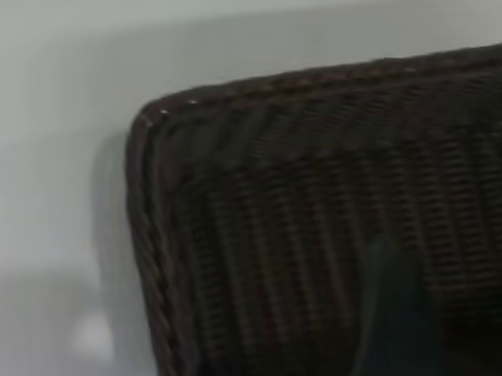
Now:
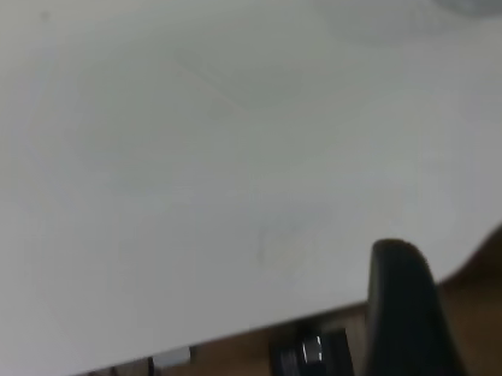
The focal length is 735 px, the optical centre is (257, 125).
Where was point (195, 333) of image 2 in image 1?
out of view
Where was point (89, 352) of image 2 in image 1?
out of view
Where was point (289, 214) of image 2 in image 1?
out of view
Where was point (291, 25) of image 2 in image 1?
out of view
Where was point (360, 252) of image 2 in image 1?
out of view
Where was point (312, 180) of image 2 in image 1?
out of view
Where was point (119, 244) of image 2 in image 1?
out of view
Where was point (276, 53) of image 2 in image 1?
out of view
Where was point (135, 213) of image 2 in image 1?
out of view
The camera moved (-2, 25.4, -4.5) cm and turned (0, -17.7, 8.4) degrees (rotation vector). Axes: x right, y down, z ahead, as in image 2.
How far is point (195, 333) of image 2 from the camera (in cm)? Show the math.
Match in image 1: out of view, so can't triangulate
Depth by eye ≈ 40.1 cm
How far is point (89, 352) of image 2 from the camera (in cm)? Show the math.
Match in image 1: out of view, so can't triangulate
Depth by eye ≈ 40.2 cm
